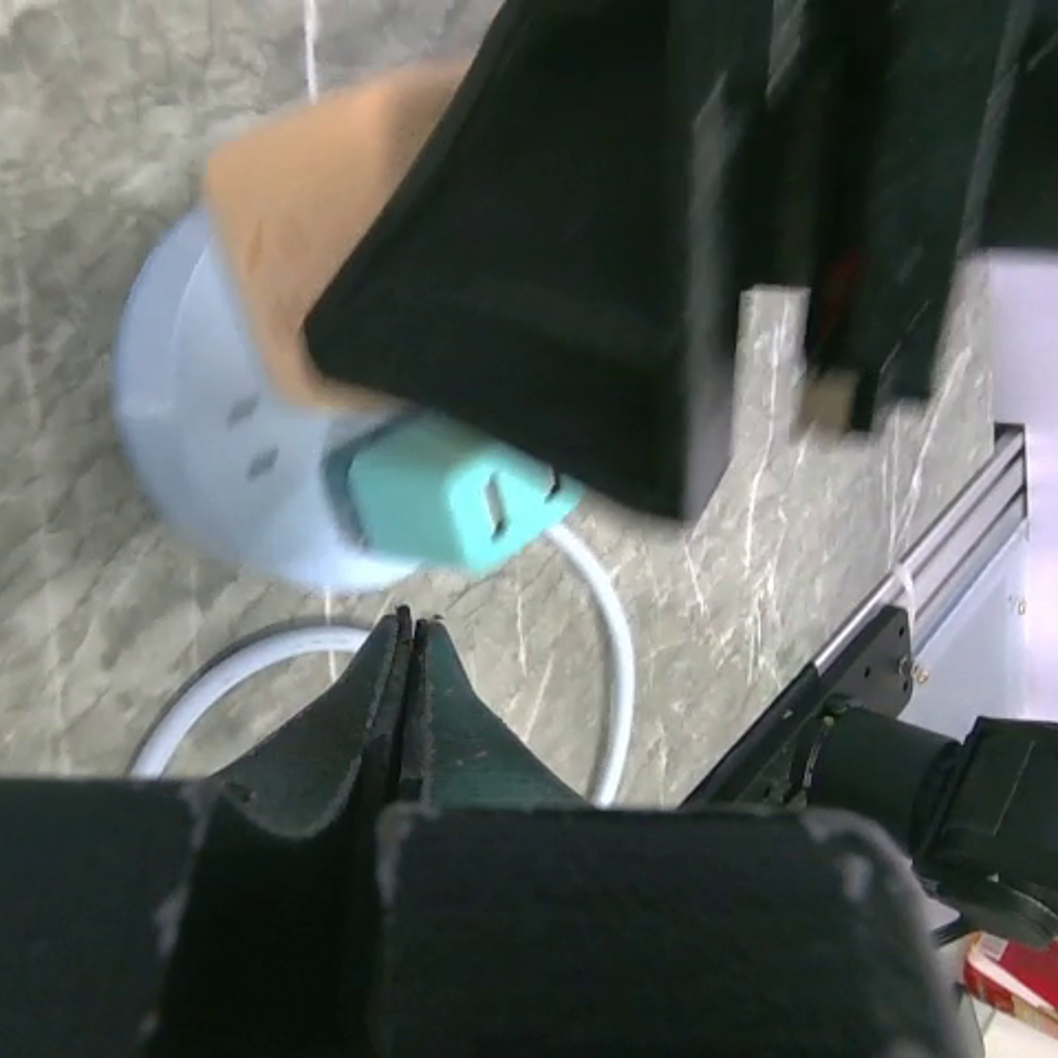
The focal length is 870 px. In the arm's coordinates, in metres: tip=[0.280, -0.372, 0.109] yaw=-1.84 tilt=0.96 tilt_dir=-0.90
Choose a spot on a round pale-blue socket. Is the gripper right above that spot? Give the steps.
Round pale-blue socket: at (201, 441)
Spot straight below the gripper: (188, 554)
Error right in the picture ≈ -0.008 m
Error up in the picture ≈ 0.030 m
Picture right, in the arm's axes = (cos(yaw), sin(yaw)) = (cos(-1.84), sin(-1.84)) = (-0.266, -0.964)
Picture up, in the arm's axes = (-sin(yaw), cos(yaw)) = (0.964, -0.266)
Move = error right × picture right + error up × picture up = -0.008 × (-0.266, -0.964) + 0.030 × (0.964, -0.266) = (0.031, 0.000) m
New position = tip + move = (0.280, -0.372) + (0.031, 0.000) = (0.311, -0.372) m
Distance to move = √(0.031² + 0.000²) = 0.031 m
Lined up (within 0.02 m)? 0.031 ≥ 0.02, so no
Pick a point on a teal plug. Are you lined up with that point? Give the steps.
Teal plug: at (422, 492)
Spot straight below the gripper: (188, 554)
Error right in the picture ≈ 0.018 m
Error up in the picture ≈ 0.022 m
Picture right, in the arm's axes = (cos(yaw), sin(yaw)) = (cos(-1.84), sin(-1.84)) = (-0.266, -0.964)
Picture up, in the arm's axes = (-sin(yaw), cos(yaw)) = (0.964, -0.266)
Move = error right × picture right + error up × picture up = 0.018 × (-0.266, -0.964) + 0.022 × (0.964, -0.266) = (0.016, -0.023) m
New position = tip + move = (0.280, -0.372) + (0.016, -0.023) = (0.296, -0.395) m
Distance to move = √(0.016² + (-0.023)²) = 0.028 m
Lined up (within 0.02 m)? 0.028 ≥ 0.02, so no
